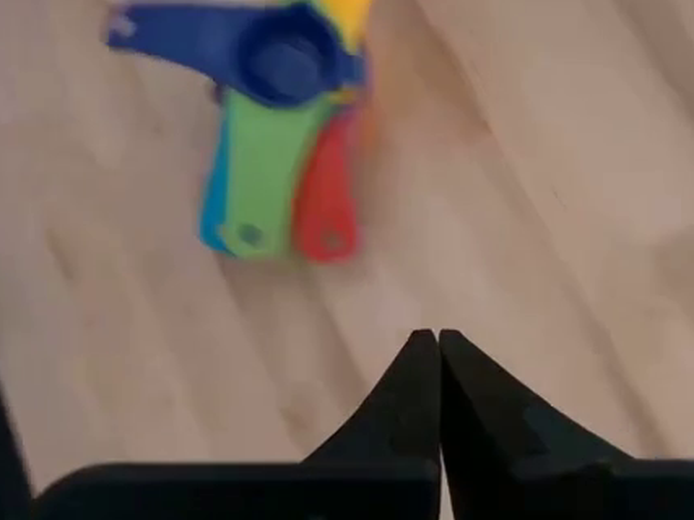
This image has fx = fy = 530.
**Question:** Need the farther of pixel <358, 416> and pixel <416, 200> from the camera.
**Answer:** Pixel <416, 200>.

**Question:** Is pixel <613, 418> less than 50 cm out from the lens?
**Answer:** Yes.

**Question:** How far does the camera sit from pixel <64, 169>?
**Answer:** Around 35.2 cm.

